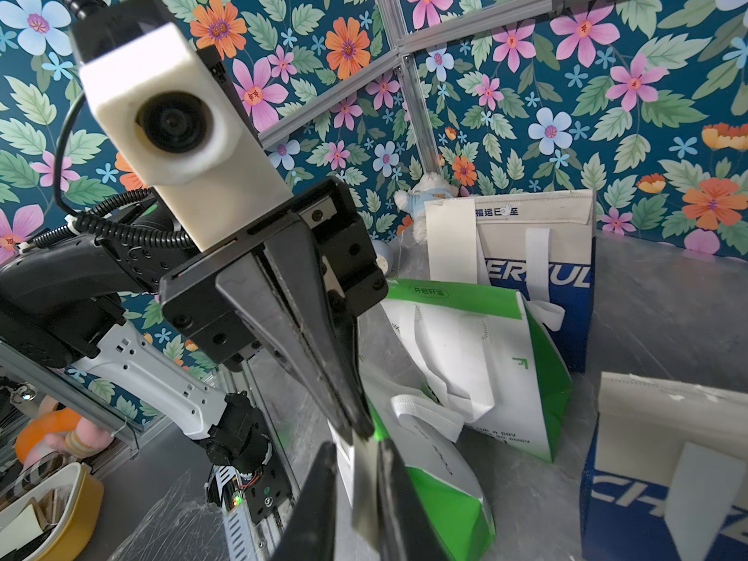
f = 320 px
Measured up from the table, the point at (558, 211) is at 252 millimeters.
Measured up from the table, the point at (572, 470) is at 0 millimeters.
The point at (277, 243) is 439 millimeters above the table.
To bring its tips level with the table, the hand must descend 402 millimeters.
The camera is 492 millimeters above the table.
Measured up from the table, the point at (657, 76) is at 263 millimeters.
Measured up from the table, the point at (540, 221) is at 240 millimeters.
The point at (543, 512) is 0 millimeters above the table.
